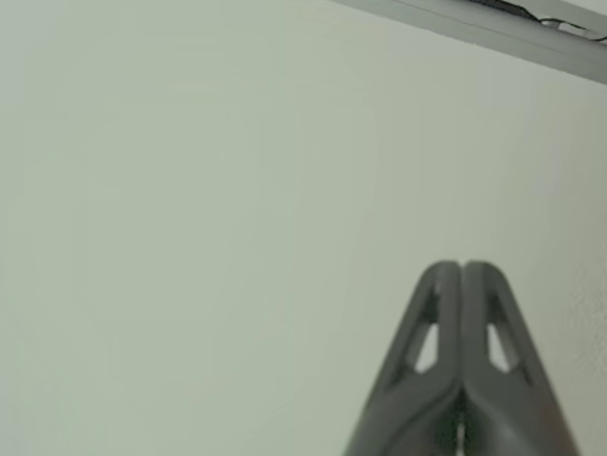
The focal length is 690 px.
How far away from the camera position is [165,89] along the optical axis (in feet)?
2.534

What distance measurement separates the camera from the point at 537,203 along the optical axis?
751 millimetres

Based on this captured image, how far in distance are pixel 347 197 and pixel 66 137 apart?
311mm

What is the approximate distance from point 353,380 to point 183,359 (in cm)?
23.3

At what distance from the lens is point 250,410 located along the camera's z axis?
1043 millimetres

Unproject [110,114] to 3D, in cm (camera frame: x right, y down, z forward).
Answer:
(-20.0, -12.2, 80.6)

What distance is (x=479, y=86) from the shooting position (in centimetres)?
68.8

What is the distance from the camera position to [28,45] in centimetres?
78.1

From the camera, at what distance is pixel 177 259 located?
90.3 cm

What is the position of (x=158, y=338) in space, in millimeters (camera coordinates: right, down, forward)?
(-189, 147, 990)

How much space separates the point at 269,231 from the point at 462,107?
27.9 centimetres

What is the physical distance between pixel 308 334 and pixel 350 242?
165 millimetres

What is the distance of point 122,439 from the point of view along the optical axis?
1135mm

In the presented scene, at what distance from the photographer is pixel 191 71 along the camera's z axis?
0.754 metres

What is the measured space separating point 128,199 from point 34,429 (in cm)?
49.2

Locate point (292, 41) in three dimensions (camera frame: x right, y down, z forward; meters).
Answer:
(-0.008, -0.186, 0.709)

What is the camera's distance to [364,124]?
2.434ft

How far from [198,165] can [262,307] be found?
0.209 meters

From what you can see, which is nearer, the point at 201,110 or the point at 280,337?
the point at 201,110
